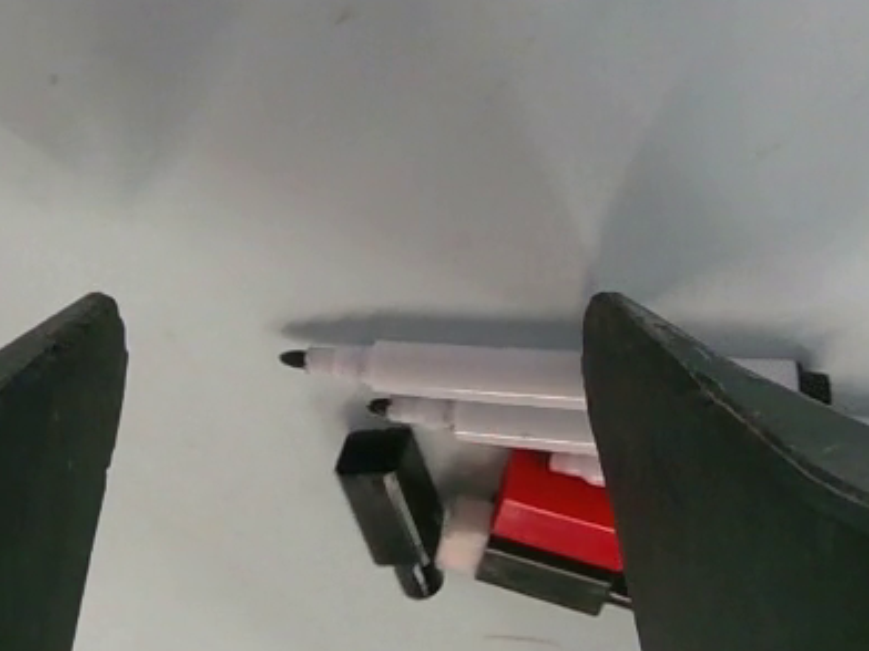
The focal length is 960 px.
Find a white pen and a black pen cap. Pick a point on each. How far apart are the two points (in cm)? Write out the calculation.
White pen: pixel (442, 373), depth ≈ 16.2 cm
Black pen cap: pixel (384, 474), depth ≈ 16.6 cm
Gap in the image plane ≈ 2.1 cm
Depth gap = 16.6 - 16.2 = 0.4 cm
Total distance = √(gap in the image plane² + depth gap²) = √(2.1² + 0.4²) = 2.1 cm
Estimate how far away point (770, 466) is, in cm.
8.2
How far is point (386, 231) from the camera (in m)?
0.156
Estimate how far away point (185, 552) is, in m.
0.208
